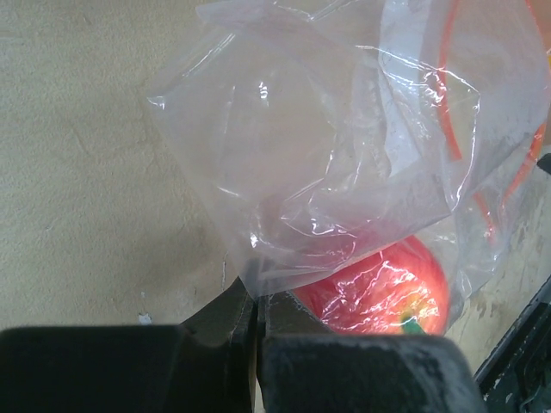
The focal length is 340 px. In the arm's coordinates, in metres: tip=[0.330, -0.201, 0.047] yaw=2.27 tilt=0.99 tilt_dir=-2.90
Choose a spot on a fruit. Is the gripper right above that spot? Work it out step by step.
Fruit: pixel (379, 288)
Spot straight below the gripper: (228, 257)
Error right in the picture ≈ 0.060 m
Error up in the picture ≈ -0.014 m
Picture right, in the arm's axes = (cos(yaw), sin(yaw)) = (cos(2.27), sin(2.27)) = (-0.644, 0.765)
Picture up, in the arm's axes = (-sin(yaw), cos(yaw)) = (-0.765, -0.644)
Move = error right · picture right + error up · picture up = 0.060 · (-0.644, 0.765) + (-0.014) · (-0.765, -0.644) = (-0.028, 0.055) m
New position = tip + move = (0.330, -0.201) + (-0.028, 0.055) = (0.302, -0.146) m
Distance to move = √((-0.028)² + 0.055²) = 0.062 m
Lined up (within 0.02 m)? 0.062 ≥ 0.02, so no
